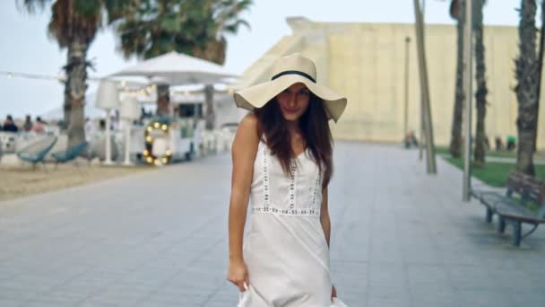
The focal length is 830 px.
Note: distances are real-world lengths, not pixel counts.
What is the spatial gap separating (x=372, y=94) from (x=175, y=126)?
1285 inches

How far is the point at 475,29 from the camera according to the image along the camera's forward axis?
23.2 m

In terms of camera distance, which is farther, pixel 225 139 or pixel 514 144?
pixel 514 144

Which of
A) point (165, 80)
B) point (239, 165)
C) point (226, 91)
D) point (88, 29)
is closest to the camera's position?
point (239, 165)

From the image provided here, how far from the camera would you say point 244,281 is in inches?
126

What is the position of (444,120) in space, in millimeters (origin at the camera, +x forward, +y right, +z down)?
(51219, 10586, -2018)

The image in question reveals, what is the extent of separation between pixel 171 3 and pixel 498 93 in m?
27.9

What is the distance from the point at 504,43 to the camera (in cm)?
5288

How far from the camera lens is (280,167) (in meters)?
3.16

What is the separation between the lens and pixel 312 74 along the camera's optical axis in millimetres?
3316

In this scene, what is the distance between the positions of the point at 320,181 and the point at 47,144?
15.4m

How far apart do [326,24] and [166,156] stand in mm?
32459

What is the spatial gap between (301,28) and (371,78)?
572cm

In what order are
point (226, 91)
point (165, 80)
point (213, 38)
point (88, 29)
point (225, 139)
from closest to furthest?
1. point (88, 29)
2. point (165, 80)
3. point (225, 139)
4. point (213, 38)
5. point (226, 91)

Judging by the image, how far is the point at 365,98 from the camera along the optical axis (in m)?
52.6

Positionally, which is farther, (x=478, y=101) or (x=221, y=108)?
(x=221, y=108)

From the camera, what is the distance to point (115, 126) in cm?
3553

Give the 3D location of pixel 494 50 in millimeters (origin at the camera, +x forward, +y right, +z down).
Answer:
(52938, 14140, -6542)

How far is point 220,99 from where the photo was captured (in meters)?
49.5

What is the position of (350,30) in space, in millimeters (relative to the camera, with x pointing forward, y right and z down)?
(53219, 4968, -7897)

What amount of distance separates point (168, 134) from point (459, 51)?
36.3ft

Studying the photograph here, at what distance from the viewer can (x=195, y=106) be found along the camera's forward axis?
52594mm

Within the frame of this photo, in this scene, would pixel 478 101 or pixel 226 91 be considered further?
pixel 226 91
